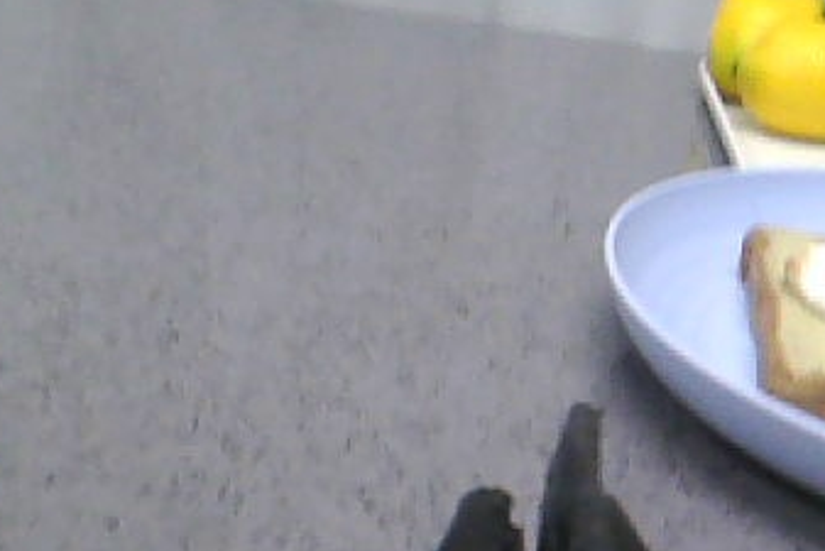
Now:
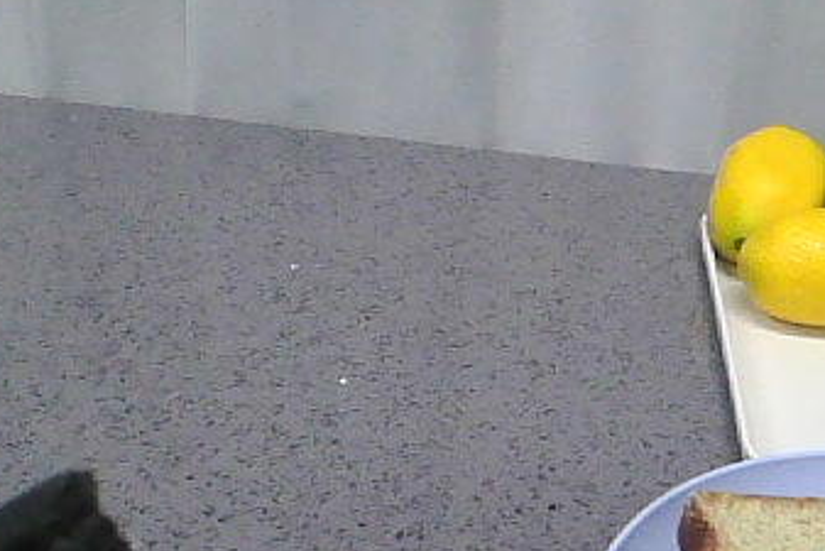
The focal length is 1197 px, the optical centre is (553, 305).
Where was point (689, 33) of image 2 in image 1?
out of view
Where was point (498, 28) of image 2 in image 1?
out of view
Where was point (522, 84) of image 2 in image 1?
out of view
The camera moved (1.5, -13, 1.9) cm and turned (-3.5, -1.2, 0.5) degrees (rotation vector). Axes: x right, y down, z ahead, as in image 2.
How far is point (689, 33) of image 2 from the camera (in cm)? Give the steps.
In image 1: out of view, so can't triangulate
Depth by eye ~ 70.3 cm
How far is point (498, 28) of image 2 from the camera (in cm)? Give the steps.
In image 1: out of view, so can't triangulate
Depth by eye ~ 70.0 cm
